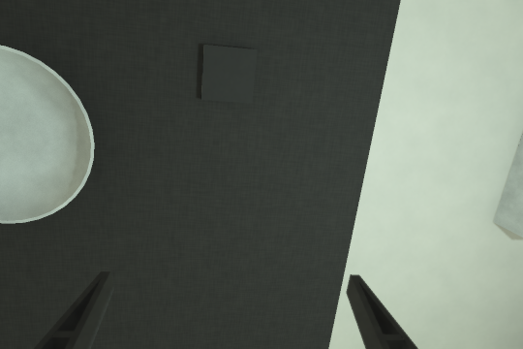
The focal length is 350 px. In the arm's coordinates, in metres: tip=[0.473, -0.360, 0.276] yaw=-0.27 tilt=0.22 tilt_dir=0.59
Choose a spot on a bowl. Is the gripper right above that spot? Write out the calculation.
Bowl: pixel (5, 135)
Spot straight below the gripper: (196, 122)
Error right in the picture ≈ -0.184 m
Error up in the picture ≈ -0.010 m
Picture right, in the arm's axes = (cos(yaw), sin(yaw)) = (cos(-0.27), sin(-0.27)) = (0.964, -0.267)
Picture up, in the arm's axes = (-sin(yaw), cos(yaw)) = (0.267, 0.964)
Move = error right × picture right + error up × picture up = -0.184 × (0.964, -0.267) + (-0.010) × (0.267, 0.964) = (-0.180, 0.039) m
Goal = tip + move = (0.473, -0.360) + (-0.180, 0.039) = (0.293, -0.321) m
Distance to move = √((-0.180)² + 0.039²) = 0.184 m
Lined up (within 0.02 m)? 0.184 ≥ 0.02, so no
